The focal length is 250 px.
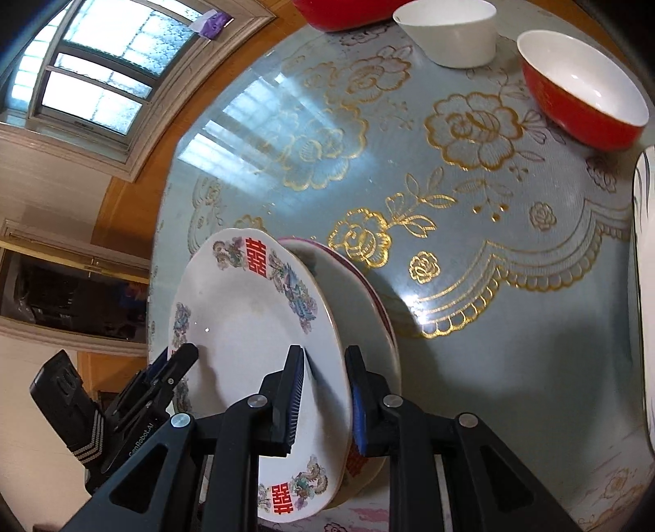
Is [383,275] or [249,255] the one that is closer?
[249,255]

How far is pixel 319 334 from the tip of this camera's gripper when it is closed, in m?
0.03

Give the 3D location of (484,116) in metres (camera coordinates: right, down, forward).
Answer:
(0.133, -0.139, 0.139)

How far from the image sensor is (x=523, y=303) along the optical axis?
4.50 inches

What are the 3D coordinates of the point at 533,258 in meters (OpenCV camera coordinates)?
(0.129, -0.016, 0.114)

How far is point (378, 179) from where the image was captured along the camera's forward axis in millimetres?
189

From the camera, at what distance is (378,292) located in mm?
172

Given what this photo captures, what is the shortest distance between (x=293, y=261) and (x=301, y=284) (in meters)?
0.01

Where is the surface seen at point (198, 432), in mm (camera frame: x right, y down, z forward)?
(-40, 48, 65)

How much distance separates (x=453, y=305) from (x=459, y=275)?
19 mm

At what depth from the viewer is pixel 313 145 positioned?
0.795 feet

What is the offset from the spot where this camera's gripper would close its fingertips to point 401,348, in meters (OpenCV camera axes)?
(0.050, 0.004, 0.026)

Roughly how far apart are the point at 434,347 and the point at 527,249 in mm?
88

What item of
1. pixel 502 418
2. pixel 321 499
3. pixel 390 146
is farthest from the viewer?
pixel 390 146

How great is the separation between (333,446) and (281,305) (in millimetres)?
81

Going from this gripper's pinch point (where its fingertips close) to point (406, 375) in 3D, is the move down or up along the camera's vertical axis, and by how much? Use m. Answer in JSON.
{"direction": "down", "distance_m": 0.022}

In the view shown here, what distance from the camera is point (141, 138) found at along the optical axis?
3.392 ft

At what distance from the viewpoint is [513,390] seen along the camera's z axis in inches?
4.22

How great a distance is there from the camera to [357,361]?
4.06 inches

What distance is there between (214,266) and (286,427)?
14.1cm

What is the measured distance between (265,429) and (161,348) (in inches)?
16.63

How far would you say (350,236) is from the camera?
7.64 inches

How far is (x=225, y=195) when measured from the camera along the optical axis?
0.33 m

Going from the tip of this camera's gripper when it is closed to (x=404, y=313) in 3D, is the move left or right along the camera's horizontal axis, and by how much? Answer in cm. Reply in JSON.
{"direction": "right", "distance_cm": 5.3}

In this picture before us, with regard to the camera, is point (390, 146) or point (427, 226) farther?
point (390, 146)

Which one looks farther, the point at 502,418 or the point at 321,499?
the point at 502,418

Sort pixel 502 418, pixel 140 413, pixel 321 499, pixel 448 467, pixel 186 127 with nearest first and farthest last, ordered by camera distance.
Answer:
pixel 448 467 → pixel 321 499 → pixel 502 418 → pixel 140 413 → pixel 186 127
